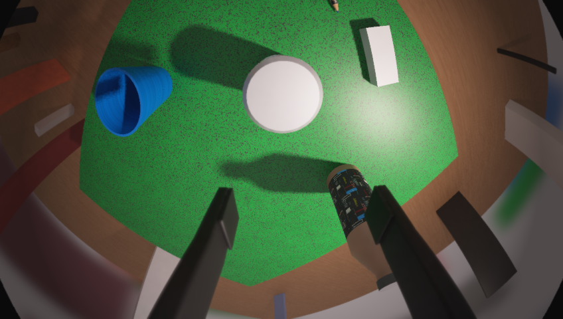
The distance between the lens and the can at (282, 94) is 14.2 cm.
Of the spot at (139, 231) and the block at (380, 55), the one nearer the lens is the block at (380, 55).
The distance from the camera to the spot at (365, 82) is 25.3 cm.
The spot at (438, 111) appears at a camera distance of 27.9 cm.
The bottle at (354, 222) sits 23.4 cm from the camera.
